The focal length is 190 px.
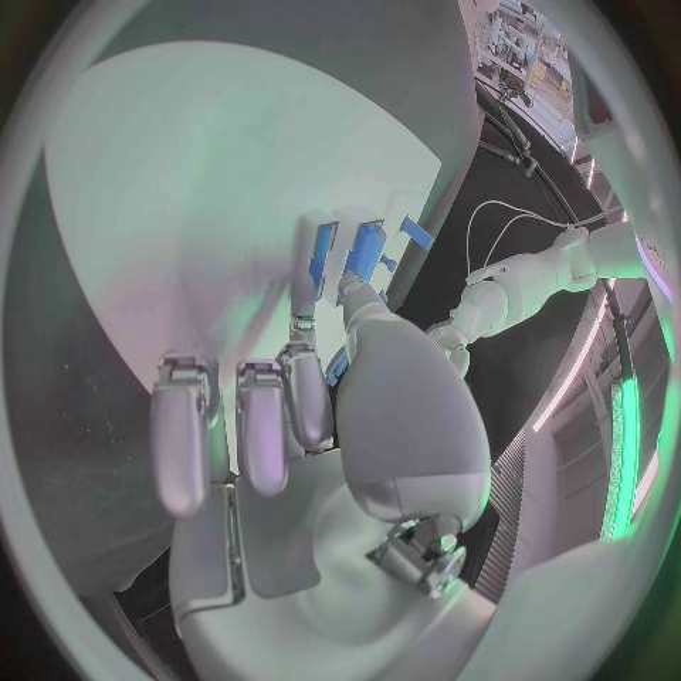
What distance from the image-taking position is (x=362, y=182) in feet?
0.408

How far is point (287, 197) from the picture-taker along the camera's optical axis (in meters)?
0.088

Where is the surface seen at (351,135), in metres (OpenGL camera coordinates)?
(0.010, 0.098, -0.090)

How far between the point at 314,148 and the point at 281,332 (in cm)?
11.2

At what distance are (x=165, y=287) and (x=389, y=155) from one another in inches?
6.71

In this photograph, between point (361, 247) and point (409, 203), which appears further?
point (409, 203)

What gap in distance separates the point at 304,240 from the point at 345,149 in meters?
0.053

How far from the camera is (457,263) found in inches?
22.39

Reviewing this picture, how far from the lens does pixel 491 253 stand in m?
0.482

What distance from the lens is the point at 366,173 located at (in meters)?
0.122

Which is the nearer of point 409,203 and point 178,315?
point 178,315

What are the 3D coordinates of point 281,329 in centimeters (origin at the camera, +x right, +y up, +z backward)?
(-4.3, 0.6, -15.4)

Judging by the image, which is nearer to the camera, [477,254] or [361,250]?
[361,250]

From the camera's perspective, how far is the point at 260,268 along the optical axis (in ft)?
0.335

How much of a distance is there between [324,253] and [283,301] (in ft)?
0.139

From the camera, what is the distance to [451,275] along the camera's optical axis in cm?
59.4

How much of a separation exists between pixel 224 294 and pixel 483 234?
0.721 metres

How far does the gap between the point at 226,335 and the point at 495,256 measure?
0.736 meters

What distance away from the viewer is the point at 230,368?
127mm

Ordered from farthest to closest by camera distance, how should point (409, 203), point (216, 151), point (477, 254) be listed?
1. point (477, 254)
2. point (409, 203)
3. point (216, 151)

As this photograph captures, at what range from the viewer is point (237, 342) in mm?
120

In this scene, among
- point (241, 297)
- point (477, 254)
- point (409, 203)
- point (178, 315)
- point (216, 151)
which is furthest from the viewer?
point (477, 254)

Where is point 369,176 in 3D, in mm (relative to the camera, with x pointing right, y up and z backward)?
(27, 101, -126)
